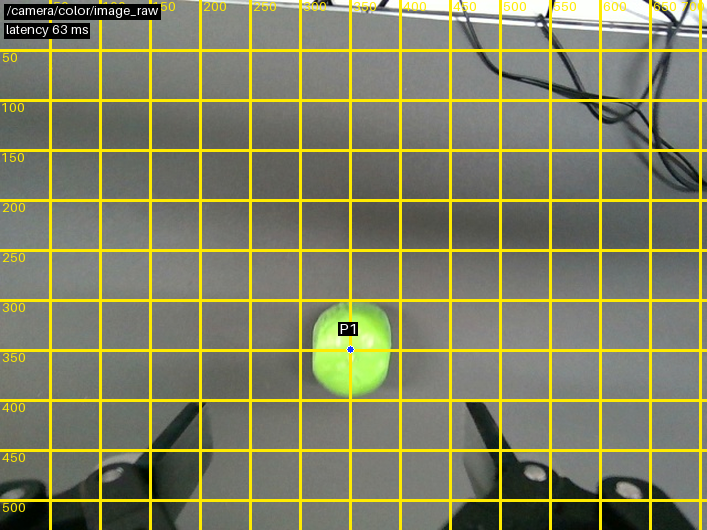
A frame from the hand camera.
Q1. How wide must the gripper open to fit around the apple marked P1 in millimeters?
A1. Measured across, the apple marked P1 comes to 62 mm.

